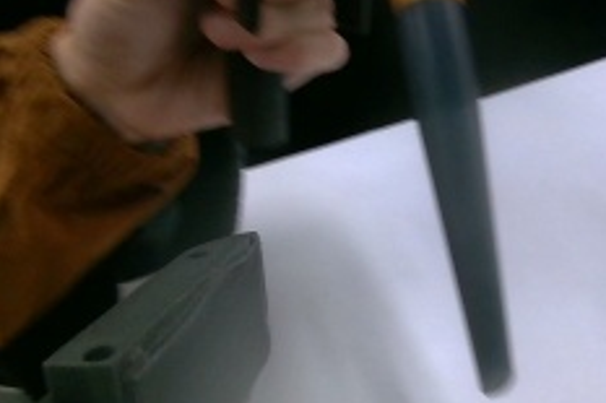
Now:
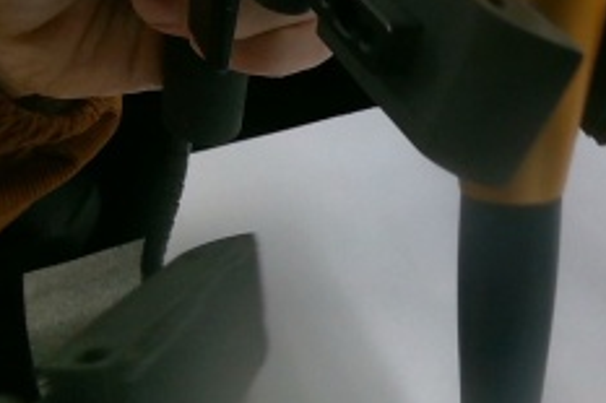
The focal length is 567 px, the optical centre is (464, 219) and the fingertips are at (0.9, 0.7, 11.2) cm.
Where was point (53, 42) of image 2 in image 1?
[151, 86]
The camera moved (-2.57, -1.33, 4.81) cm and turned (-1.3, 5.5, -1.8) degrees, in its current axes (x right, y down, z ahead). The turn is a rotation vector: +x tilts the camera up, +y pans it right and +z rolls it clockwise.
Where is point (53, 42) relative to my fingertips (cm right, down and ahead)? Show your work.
Match in image 1: (151, 86)
Lens distortion: small
Without the rotation = (151, 86) rotated by (1.3, -5.5, 1.8) degrees = (79, 52)
Shift in x = 79 - 53 = 26 px
Pixels from centre = 79 - 464 = -385 px
Depth = (focal length · move right - pixels from centre · move ahead) / shift = (567 · (-2.57) - (-385) · 4.81) / 26 = (-1457.19 - (-1851.85)) / 26 = 394.66 / 26 = 15.2 cm
Right of the camera = (x - centre x) · depth / focal length = (53 - 464) · 15.2 / 567 = -11.0 cm
Down from the camera = (y - centre y) · depth / focal length = (42 - 219) · 15.2 / 567 = -4.7 cm
Offset = (right, down, depth) - fingertips = (-11.0, -4.7, 15.2) - (0.9, 0.7, 11.2) = (-11.9, -5.4, 4.0) cm
Between the fingers? no
